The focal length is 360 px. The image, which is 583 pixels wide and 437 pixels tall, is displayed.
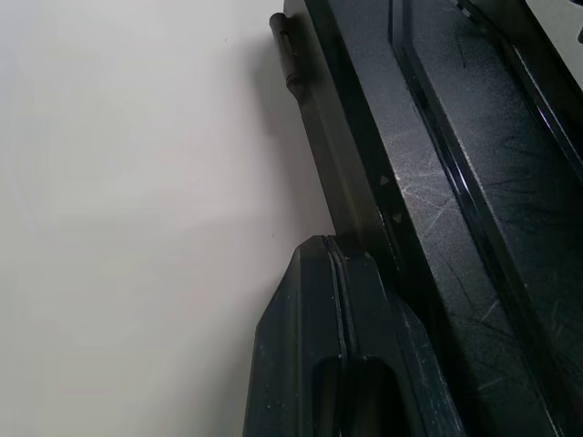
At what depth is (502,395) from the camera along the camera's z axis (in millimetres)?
61

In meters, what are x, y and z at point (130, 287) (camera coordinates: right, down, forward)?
(-0.043, 0.018, 0.095)

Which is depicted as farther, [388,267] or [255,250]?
[255,250]

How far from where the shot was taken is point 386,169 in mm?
79

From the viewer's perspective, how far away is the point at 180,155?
111mm

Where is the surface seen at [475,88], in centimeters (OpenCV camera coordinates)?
(4.8, -3.4, 9.3)

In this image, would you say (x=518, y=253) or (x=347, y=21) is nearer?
(x=518, y=253)

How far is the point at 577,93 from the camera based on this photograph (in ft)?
0.309

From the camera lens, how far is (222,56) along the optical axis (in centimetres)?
12.9

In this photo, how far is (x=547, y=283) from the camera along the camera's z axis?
0.071 metres

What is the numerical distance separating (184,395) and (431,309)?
0.198ft

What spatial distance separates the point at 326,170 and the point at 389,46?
0.036 meters

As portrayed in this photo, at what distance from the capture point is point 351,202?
90 millimetres

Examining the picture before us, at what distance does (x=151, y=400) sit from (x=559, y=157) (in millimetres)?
115

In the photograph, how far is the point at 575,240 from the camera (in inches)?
2.99

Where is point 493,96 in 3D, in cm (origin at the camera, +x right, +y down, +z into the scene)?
(5.2, -3.2, 9.2)

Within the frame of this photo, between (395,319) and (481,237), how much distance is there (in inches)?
1.07

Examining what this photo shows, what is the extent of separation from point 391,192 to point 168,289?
0.204 feet

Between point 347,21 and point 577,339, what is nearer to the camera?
point 577,339

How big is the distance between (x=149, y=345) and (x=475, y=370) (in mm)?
73

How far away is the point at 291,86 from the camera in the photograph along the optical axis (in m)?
0.111
